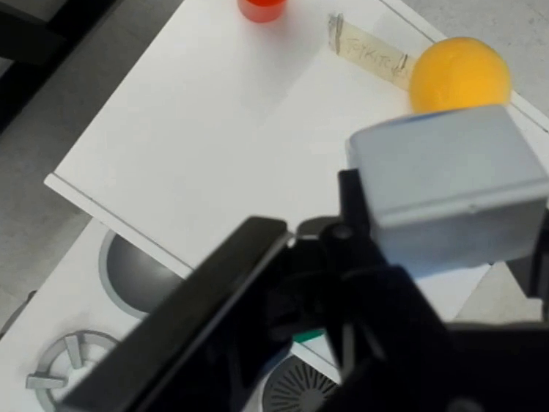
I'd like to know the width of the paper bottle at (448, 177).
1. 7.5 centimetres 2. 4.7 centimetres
2
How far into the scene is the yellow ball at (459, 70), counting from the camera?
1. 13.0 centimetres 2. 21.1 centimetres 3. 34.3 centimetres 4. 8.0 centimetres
3
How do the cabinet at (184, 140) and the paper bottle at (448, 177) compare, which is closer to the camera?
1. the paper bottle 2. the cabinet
1
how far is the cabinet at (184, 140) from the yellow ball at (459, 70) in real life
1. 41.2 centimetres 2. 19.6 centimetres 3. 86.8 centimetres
2
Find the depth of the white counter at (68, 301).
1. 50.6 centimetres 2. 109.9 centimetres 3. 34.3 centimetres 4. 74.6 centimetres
4
